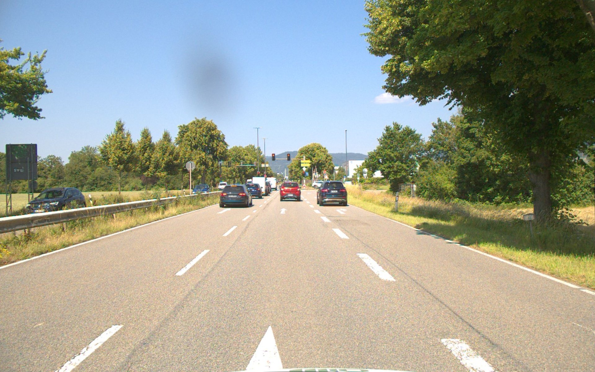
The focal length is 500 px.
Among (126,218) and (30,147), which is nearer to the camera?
(126,218)

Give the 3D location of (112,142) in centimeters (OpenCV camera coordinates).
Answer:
(-2367, -486, 6236)

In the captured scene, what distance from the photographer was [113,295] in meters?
6.67

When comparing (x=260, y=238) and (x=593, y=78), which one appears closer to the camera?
(x=593, y=78)

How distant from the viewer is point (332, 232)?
15464 mm

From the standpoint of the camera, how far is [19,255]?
10130 mm

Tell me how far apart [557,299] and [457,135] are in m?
40.5

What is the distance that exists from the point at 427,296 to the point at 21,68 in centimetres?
3037

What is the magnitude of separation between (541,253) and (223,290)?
22.4ft

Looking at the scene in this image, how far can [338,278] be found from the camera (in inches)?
316

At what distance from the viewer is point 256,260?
9.70 m

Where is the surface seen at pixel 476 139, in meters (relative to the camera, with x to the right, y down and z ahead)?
(14.92, -3.51, 42.94)

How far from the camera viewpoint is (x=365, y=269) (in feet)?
29.3

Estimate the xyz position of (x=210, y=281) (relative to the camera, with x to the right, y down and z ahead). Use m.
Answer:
(-1.42, 1.46, 7.76)

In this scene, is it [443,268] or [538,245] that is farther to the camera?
[538,245]

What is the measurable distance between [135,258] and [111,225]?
5.99m

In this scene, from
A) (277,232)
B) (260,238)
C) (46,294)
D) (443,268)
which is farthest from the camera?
(277,232)

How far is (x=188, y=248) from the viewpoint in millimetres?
11491

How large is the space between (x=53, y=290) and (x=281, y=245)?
587 cm

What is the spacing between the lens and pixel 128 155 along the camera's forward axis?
62073 millimetres

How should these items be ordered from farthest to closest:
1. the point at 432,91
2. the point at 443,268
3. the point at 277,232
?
the point at 432,91 → the point at 277,232 → the point at 443,268

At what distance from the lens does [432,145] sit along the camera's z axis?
67.6 meters

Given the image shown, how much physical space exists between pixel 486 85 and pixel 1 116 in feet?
96.6
